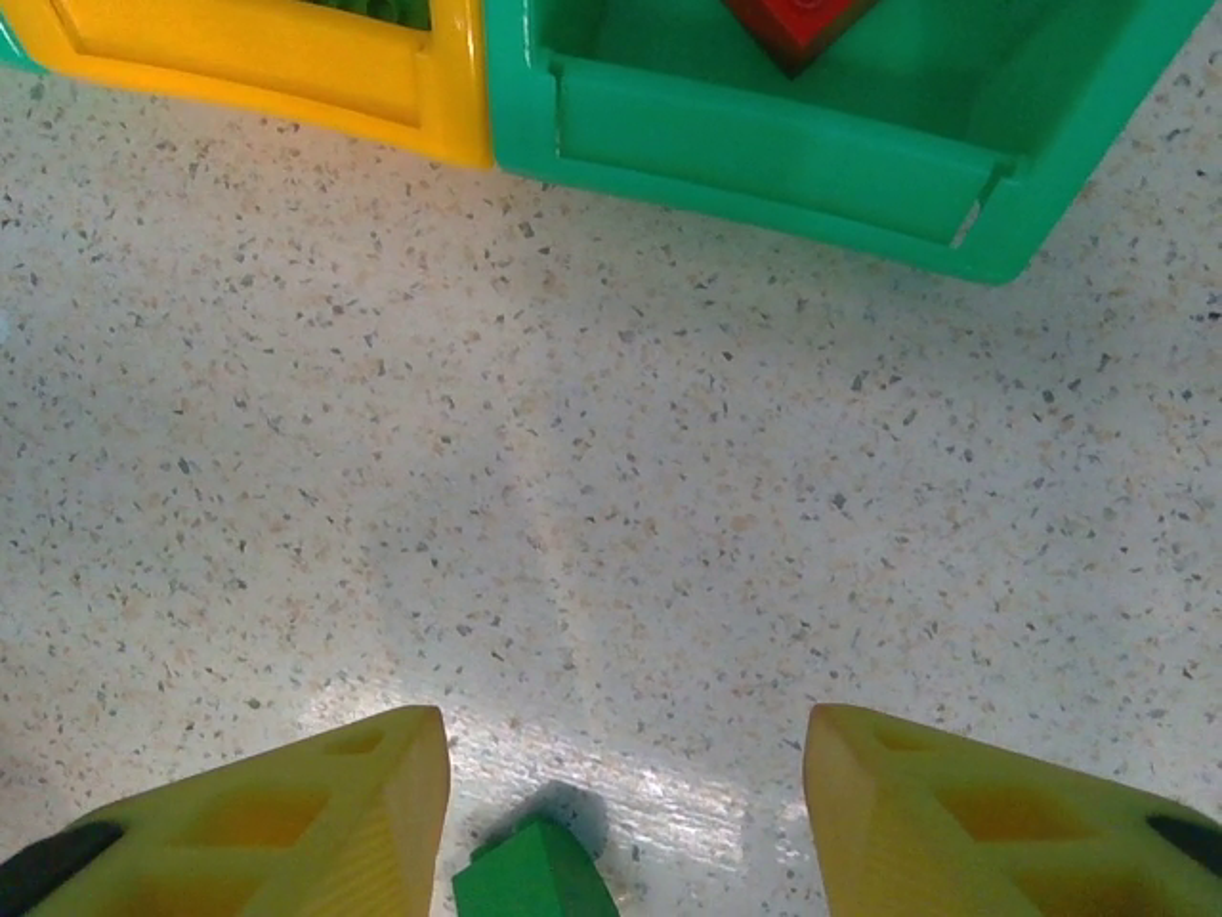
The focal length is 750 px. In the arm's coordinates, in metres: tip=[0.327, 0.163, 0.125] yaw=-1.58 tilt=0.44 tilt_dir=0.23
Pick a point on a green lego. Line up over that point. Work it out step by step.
Green lego: pixel (537, 874)
Where the gripper would land: (667, 578)
Error right in the image ≈ -0.034 m
Error up in the image ≈ -0.075 m
Image right, in the arm's axes = (cos(yaw), sin(yaw)) = (cos(-1.58), sin(-1.58)) = (-0.009, -1.000)
Image up, in the arm's axes = (-sin(yaw), cos(yaw)) = (1.000, -0.009)
Move = error right × image right + error up × image up = -0.034 × (-0.009, -1.000) + (-0.075) × (1.000, -0.009) = (-0.075, 0.035) m
Goal = tip + move = (0.327, 0.163) + (-0.075, 0.035) = (0.252, 0.198) m
Distance to move = √((-0.075)² + 0.035²) = 0.083 m
Lined up to begin with (within 0.02 m)? 0.083 ≥ 0.02, so no
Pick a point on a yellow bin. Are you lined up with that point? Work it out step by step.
Yellow bin: pixel (287, 58)
Where the gripper would land: (667, 578)
Error right in the image ≈ -0.084 m
Error up in the image ≈ 0.126 m
Image right, in the arm's axes = (cos(yaw), sin(yaw)) = (cos(-1.58), sin(-1.58)) = (-0.009, -1.000)
Image up, in the arm's axes = (-sin(yaw), cos(yaw)) = (1.000, -0.009)
Move = error right × image right + error up × image up = -0.084 × (-0.009, -1.000) + 0.126 × (1.000, -0.009) = (0.127, 0.083) m
Goal = tip + move = (0.327, 0.163) + (0.127, 0.083) = (0.454, 0.246) m
Distance to move = √(0.127² + 0.083²) = 0.152 m
Lined up (within 0.02 m)? 0.152 ≥ 0.02, so no
